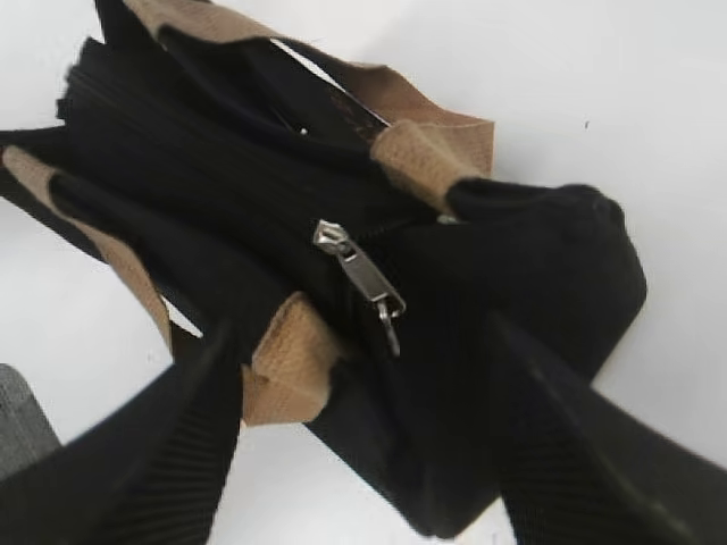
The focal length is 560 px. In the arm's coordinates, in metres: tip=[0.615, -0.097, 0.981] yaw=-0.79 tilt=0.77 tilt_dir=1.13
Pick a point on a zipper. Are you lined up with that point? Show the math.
Zipper: pixel (362, 277)
Going straight down, the gripper lands at: (470, 396)
Error right in the image ≈ -0.020 m
Error up in the image ≈ 0.037 m
Image right, in the arm's axes = (cos(yaw), sin(yaw)) = (cos(-0.79), sin(-0.79)) = (0.704, -0.710)
Image up, in the arm's axes = (-sin(yaw), cos(yaw)) = (0.710, 0.704)
Move = error right · image right + error up · image up = -0.020 · (0.704, -0.710) + 0.037 · (0.710, 0.704) = (0.012, 0.040) m
New position = tip + move = (0.615, -0.097) + (0.012, 0.040) = (0.627, -0.057) m
Distance to move = √(0.012² + 0.040²) = 0.042 m
Lined up (within 0.02 m)? 0.042 ≥ 0.02, so no
